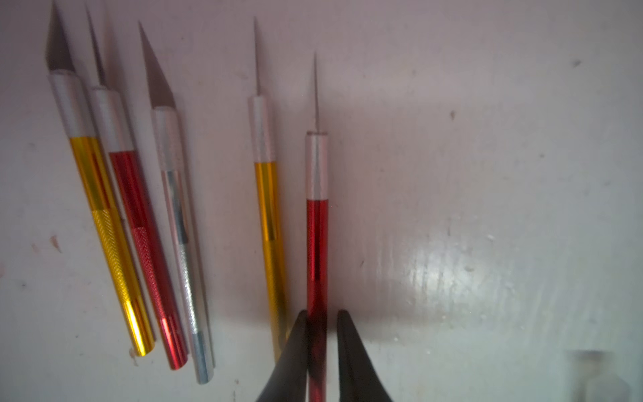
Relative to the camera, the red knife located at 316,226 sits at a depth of 8.1 cm.
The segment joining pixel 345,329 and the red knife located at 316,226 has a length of 3.6 cm.
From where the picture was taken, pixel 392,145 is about 7.6 cm away.
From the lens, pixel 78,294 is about 10.8 cm away.
